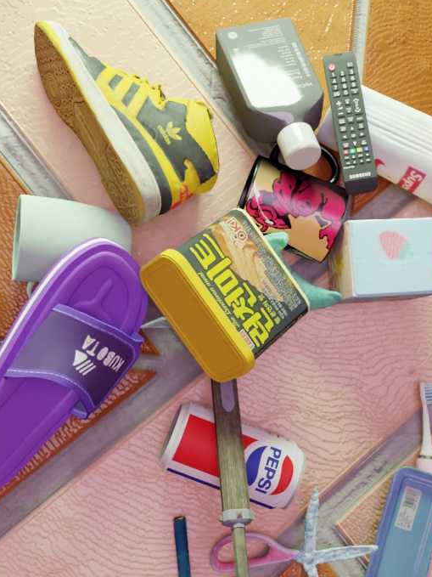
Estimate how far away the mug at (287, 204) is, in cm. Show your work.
Opposite edges: (252, 166), (347, 218)
Actual size across the view ≈ 11.2 cm
Size in the image = √((347 - 252)² + (218 - 166)²) = 108 px
Focal length ≈ 780 px
Distance = focal length · actual size / size in the image = 780 · 11.2 / 108 = 80.9 cm
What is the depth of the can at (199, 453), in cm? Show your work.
Opposite edges: (168, 432), (300, 482)
Actual size across the view ≈ 13.9 cm
Size in the image = √((300 - 168)² + (482 - 432)²) = 141 px
Distance = focal length · actual size / size in the image = 780 · 13.9 / 141 = 76.9 cm
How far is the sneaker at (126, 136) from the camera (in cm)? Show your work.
Opposite edges: (46, 20), (166, 212)
Actual size across the view ≈ 22.6 cm
Size in the image = √((166 - 46)² + (212 - 20)²) = 226 px
Distance = focal length · actual size / size in the image = 780 · 22.6 / 226 = 78.0 cm
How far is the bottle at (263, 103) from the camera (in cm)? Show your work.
Opposite edges: (247, 24), (307, 168)
Actual size across the view ≈ 15.8 cm
Size in the image = √((307 - 247)² + (168 - 24)²) = 156 px
Distance = focal length · actual size / size in the image = 780 · 15.8 / 156 = 79.0 cm
